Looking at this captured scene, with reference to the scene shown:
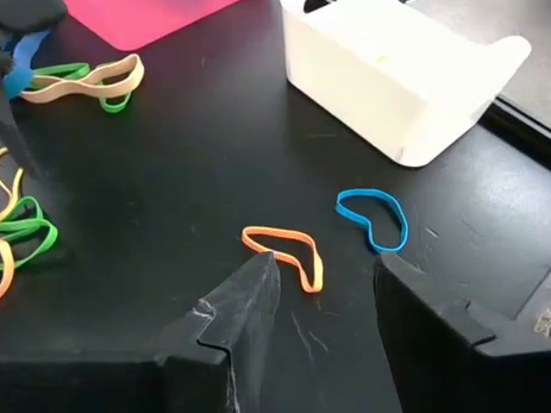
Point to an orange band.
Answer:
(287, 252)

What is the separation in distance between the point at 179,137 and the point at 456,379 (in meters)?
0.328

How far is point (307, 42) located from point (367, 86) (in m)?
0.071

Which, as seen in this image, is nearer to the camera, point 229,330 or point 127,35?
point 229,330

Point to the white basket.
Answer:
(393, 72)

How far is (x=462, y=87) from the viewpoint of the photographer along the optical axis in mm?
369

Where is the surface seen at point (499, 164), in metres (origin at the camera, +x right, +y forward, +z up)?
(0.208, 0.347, 0.039)

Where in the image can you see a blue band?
(374,218)

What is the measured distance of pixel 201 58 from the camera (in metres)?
0.421

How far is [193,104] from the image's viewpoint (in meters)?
0.380

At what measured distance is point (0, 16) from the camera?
0.706 ft

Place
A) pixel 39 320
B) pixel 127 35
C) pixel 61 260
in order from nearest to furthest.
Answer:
pixel 39 320
pixel 61 260
pixel 127 35

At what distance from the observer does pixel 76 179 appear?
12.79 inches

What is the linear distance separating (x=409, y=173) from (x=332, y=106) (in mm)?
96

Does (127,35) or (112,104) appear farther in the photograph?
(127,35)

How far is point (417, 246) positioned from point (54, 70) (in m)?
0.380

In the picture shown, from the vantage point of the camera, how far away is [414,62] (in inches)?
15.67

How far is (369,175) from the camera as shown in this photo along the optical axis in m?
0.335

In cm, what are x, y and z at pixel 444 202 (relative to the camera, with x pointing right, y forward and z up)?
(14.3, 32.1, 0.3)

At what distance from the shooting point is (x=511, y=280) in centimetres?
28.2
